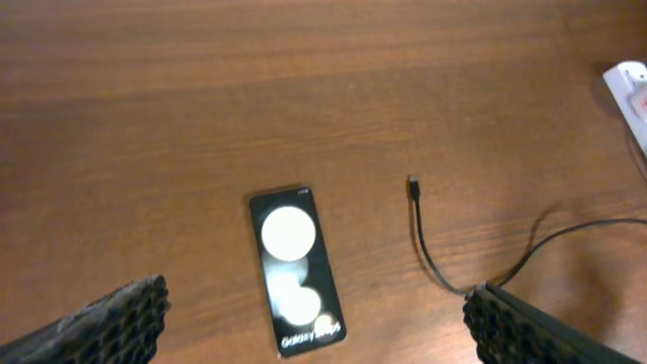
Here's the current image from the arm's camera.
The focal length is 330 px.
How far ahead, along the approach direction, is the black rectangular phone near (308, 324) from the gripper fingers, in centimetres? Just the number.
16.2
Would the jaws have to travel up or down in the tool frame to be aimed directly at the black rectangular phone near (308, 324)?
down
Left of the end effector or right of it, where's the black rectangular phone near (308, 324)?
left
